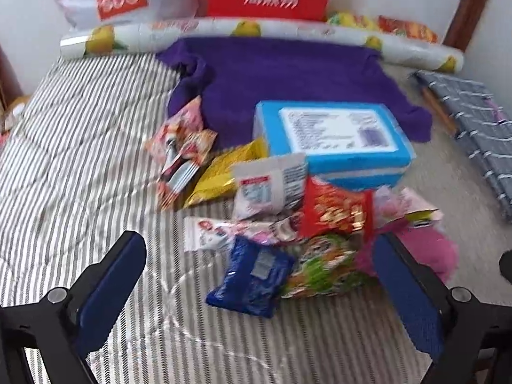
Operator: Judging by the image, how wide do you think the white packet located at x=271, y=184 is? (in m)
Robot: Around 0.060 meters across.
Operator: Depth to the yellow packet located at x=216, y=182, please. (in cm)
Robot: About 24.7 centimeters from the camera.
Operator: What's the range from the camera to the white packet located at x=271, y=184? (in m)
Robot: Roughly 0.228 meters from the viewpoint.
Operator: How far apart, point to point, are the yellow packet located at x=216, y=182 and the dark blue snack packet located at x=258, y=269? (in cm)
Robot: Around 8.2 centimeters, point to point.
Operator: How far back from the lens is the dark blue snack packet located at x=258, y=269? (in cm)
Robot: About 21.2 centimeters from the camera.
